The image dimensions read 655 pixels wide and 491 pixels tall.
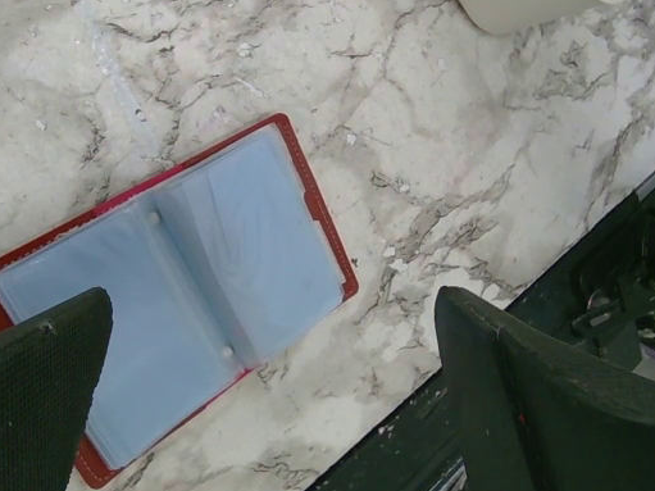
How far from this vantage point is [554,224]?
0.40 metres

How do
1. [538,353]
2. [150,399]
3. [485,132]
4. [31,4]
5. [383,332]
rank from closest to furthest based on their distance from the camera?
[538,353] < [31,4] < [150,399] < [383,332] < [485,132]

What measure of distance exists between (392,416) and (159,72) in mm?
228

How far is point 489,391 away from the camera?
0.370ft

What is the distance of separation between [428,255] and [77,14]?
0.22m

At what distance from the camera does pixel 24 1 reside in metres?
0.21

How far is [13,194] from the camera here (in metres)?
0.21

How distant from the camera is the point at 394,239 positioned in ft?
1.05

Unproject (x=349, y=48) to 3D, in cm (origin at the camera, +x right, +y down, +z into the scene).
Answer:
(1.1, -10.5, 29.4)

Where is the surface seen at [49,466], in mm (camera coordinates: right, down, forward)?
(-56, 44, 109)

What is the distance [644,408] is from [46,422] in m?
0.10

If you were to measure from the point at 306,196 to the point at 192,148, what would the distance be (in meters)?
0.06

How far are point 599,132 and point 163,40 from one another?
336 mm

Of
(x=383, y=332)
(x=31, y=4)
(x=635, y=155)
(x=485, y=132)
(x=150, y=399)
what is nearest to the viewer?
(x=31, y=4)

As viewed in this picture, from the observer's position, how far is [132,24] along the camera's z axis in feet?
0.76

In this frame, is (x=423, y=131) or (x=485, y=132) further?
(x=485, y=132)

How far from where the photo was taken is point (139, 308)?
0.761 ft

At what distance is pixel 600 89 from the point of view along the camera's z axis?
426mm

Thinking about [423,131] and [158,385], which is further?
[423,131]

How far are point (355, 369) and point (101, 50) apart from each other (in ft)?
0.67

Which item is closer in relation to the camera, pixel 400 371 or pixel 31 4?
pixel 31 4

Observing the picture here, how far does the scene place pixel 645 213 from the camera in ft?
1.48

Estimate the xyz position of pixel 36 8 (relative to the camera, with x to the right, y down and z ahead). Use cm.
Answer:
(-11.5, -9.3, 20.9)
